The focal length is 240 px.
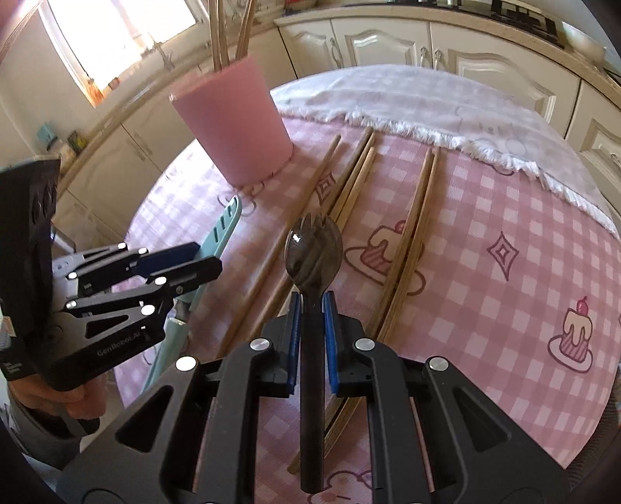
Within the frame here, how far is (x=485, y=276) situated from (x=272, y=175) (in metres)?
0.193

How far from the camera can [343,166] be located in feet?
0.649

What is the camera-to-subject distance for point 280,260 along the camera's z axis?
0.165m

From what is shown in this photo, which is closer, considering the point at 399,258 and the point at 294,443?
the point at 294,443

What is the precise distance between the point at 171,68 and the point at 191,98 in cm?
144.0

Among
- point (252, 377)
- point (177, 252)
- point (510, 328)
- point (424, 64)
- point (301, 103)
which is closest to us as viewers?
point (252, 377)

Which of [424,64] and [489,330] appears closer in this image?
[489,330]

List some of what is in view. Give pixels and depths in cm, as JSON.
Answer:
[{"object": "pink checked tablecloth", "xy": [505, 232], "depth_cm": 12.6}, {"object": "white fringed towel", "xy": [427, 104], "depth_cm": 21.5}, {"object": "pink cup", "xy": [233, 127], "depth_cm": 17.0}, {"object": "dark metal spork", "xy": [314, 247], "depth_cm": 12.6}]

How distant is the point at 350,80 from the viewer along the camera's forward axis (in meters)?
0.290

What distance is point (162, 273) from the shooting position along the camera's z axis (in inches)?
4.94

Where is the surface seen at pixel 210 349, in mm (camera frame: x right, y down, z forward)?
(-70, 77, 143)

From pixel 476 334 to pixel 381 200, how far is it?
0.370ft

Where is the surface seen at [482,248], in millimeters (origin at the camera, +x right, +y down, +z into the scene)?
(110, 6, 127)

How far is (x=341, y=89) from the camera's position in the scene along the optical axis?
0.894 ft

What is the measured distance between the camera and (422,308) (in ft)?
0.400

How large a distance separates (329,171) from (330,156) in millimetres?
20

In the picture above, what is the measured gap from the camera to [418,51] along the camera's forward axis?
468 mm

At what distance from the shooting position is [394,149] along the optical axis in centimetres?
19.3
